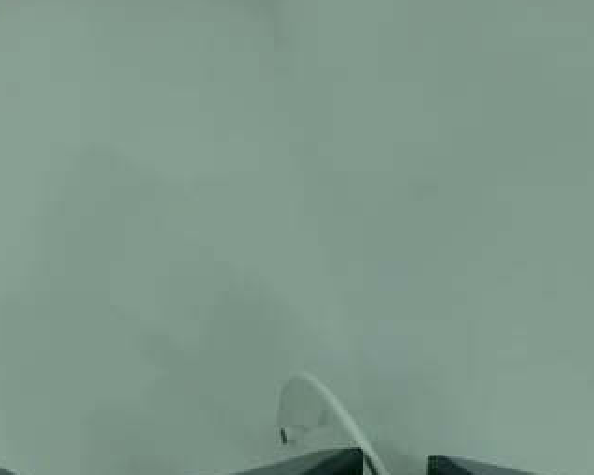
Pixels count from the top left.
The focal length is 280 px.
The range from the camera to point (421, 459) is 0.442 m.
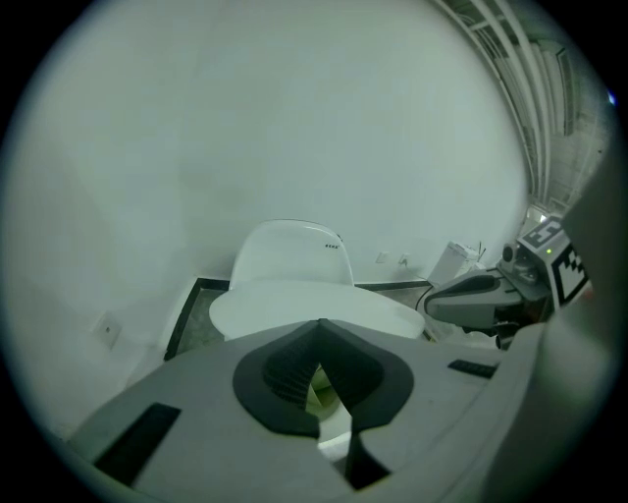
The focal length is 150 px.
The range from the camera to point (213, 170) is 0.499 m.
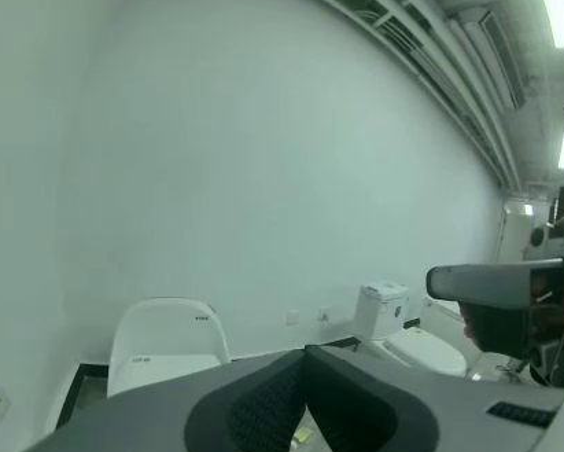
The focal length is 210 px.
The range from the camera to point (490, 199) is 2.348 m.
